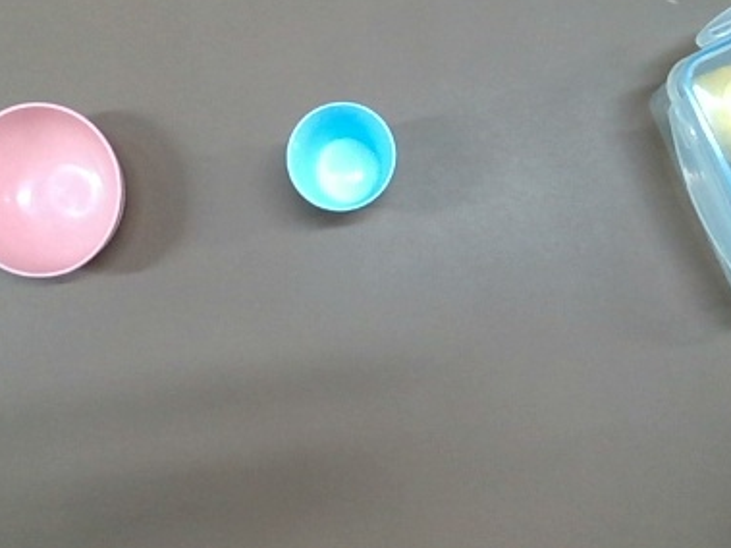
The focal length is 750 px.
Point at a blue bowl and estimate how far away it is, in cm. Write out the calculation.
Location: (340, 149)
Edges: (340, 103), (340, 211)
Span in the image = 211 - 103 = 108 px
Real span ≈ 8.3 cm
Distance = focal length × real span / span in the image = 750 × 8.3 / 108 = 57.6 cm
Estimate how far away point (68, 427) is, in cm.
63.7
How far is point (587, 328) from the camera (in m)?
0.592
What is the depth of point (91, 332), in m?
0.631
